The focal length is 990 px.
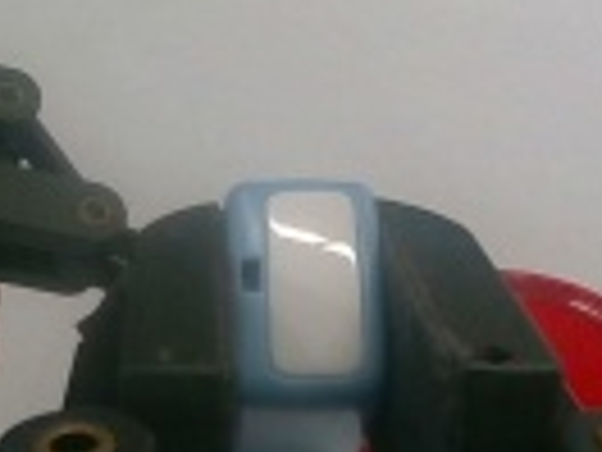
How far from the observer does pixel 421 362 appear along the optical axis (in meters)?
0.082

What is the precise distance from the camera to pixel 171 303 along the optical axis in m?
0.084

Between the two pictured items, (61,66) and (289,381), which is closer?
(289,381)

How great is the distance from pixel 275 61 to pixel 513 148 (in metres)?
0.095

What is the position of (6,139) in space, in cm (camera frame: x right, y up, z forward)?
(-4.9, 1.4, 16.0)

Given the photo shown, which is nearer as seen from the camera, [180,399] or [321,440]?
[180,399]

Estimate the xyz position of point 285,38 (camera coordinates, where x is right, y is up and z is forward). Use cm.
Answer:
(-0.7, 7.0, 37.4)

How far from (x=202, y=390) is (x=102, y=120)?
10.88 inches

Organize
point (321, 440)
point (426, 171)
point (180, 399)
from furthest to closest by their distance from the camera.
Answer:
point (426, 171), point (321, 440), point (180, 399)

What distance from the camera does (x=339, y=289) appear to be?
9.5cm

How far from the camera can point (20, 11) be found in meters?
0.404

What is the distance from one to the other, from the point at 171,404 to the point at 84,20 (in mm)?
342

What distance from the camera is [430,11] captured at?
1.254 ft

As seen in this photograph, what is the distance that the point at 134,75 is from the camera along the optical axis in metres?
0.360

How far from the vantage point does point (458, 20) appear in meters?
0.375

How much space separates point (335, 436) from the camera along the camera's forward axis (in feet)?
0.313

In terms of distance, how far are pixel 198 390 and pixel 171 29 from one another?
32.4 cm

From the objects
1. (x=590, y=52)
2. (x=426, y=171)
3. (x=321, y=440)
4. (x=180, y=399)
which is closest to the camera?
(x=180, y=399)

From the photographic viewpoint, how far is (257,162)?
317 millimetres

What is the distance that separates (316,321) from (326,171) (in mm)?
221

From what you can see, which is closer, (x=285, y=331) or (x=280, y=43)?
(x=285, y=331)

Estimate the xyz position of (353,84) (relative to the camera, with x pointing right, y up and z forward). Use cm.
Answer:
(1.7, 4.9, 34.8)

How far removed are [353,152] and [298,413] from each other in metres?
0.230
